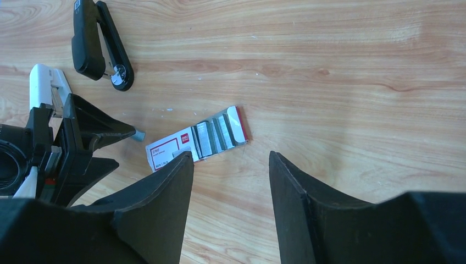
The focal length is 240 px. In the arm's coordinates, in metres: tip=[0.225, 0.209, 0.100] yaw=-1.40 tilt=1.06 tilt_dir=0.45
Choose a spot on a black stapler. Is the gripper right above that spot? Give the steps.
Black stapler: pixel (101, 46)
Where the gripper would land: (266, 158)
Gap right in the picture ≈ -0.216 m
Gap up in the picture ≈ 0.151 m
Picture right, in the arm's axes = (cos(yaw), sin(yaw)) = (cos(-1.40), sin(-1.40)) = (0.170, -0.985)
Picture up, in the arm's axes = (-sin(yaw), cos(yaw)) = (0.985, 0.170)
Move = gap right · picture right + gap up · picture up = -0.216 · (0.170, -0.985) + 0.151 · (0.985, 0.170) = (0.112, 0.238) m
Goal = tip + move = (0.225, 0.209) + (0.112, 0.238) = (0.337, 0.447) m
Length of the move = √(0.112² + 0.238²) = 0.263 m
Lined up (within 0.02 m)? 0.263 ≥ 0.02, so no
